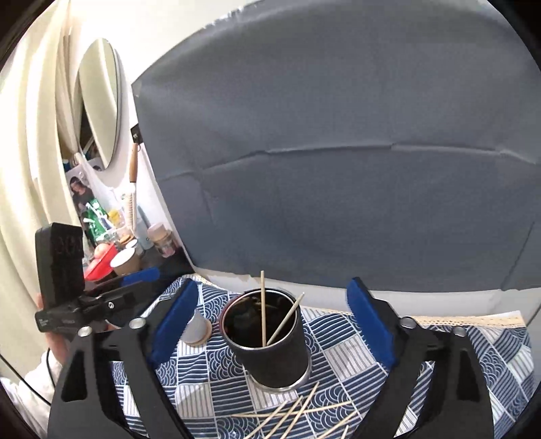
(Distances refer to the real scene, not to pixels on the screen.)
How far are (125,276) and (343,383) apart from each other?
368 mm

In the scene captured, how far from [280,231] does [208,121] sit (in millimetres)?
271

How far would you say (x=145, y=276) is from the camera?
0.233m

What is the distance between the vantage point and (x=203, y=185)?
45.8cm

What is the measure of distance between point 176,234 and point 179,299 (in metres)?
0.595

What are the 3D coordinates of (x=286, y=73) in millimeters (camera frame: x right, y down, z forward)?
(27, -238, 263)

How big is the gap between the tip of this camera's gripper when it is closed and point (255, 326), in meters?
0.204

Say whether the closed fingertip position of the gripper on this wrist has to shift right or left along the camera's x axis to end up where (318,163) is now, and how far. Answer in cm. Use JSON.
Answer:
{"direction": "right", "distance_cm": 7.9}

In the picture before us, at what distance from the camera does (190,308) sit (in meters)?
0.101

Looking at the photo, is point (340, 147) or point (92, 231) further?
point (92, 231)

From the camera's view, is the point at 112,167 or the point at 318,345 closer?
the point at 318,345

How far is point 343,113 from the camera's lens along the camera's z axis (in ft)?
0.859

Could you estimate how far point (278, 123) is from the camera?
31.3 cm

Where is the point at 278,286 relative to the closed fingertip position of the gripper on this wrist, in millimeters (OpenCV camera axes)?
(22, 123, 394)

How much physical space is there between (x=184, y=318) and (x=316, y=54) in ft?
1.148

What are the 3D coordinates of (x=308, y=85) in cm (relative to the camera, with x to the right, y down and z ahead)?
(6.0, -21.2, 26.0)

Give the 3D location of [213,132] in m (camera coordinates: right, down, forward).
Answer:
(-0.110, -0.184, 0.373)

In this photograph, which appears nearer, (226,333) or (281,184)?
(226,333)

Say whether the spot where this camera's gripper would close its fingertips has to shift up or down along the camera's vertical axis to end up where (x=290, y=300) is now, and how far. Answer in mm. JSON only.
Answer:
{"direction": "down", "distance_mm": 63}

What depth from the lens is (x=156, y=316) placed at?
0.076 meters

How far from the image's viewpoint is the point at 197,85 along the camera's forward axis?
33.2 cm

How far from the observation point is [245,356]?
21.2cm

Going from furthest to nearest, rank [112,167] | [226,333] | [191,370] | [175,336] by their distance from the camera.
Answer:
[112,167] → [191,370] → [226,333] → [175,336]

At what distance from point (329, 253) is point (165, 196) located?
1.545 ft

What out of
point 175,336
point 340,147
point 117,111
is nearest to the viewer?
point 175,336

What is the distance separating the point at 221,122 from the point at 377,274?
0.432 meters

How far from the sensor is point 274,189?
0.382 m
